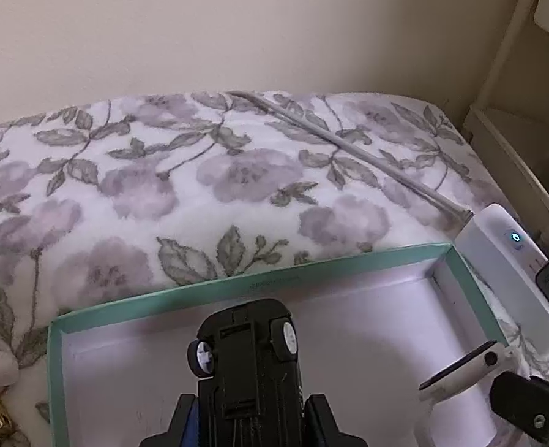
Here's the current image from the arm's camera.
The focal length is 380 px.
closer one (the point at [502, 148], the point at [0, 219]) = point at [0, 219]
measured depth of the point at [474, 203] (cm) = 30.0
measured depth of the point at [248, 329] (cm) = 10.9
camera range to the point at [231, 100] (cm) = 34.2
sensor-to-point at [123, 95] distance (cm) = 34.3
